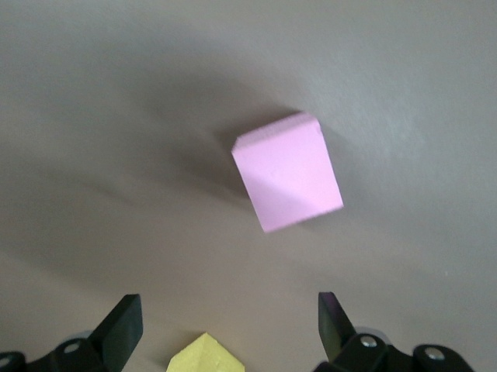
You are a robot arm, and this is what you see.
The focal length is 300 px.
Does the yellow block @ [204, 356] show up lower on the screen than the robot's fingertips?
yes
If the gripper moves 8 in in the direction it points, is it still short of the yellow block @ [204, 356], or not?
no
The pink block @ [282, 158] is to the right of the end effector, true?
yes
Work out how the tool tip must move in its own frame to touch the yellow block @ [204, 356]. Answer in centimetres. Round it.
left 3 cm, down 12 cm, forward 12 cm
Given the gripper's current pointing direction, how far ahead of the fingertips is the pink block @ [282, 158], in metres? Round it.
0.04 m
